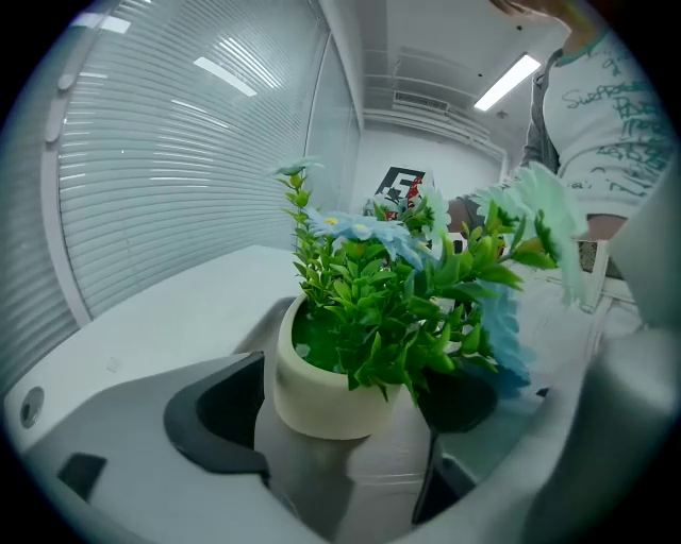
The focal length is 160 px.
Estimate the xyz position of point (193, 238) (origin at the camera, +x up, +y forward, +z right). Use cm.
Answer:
(11.0, 39.7, -46.7)

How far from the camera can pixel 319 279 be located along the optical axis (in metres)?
0.125

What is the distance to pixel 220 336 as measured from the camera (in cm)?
18.2

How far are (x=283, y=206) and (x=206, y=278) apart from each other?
2.253 ft

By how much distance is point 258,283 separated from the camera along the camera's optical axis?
0.329 metres

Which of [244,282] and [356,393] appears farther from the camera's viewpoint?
[244,282]

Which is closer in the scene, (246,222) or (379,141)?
(246,222)

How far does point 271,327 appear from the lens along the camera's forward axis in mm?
206

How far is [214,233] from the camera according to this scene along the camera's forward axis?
1.557ft

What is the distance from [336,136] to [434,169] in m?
2.281

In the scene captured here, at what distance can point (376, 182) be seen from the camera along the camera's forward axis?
9.205 feet

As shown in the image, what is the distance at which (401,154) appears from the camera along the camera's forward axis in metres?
2.564

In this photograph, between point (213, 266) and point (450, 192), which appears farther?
point (450, 192)

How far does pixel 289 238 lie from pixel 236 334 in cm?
91.8

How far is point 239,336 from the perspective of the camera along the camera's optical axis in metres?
0.190

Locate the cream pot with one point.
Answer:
(320, 394)

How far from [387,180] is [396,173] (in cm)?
1.4

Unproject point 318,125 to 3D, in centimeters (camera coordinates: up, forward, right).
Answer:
(108.6, 92.9, -16.3)
